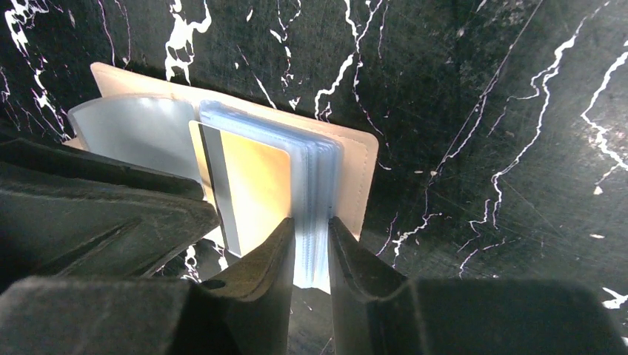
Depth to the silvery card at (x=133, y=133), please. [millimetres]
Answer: Approximately 152 millimetres
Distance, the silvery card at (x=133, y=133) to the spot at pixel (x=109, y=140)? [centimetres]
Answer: Approximately 1 centimetre
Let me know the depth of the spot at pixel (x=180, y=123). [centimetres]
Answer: Approximately 16 centimetres
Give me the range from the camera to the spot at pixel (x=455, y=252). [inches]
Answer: Approximately 5 inches
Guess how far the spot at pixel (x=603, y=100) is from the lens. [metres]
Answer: Approximately 0.08 metres
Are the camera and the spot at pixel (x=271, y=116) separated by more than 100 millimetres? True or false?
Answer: True
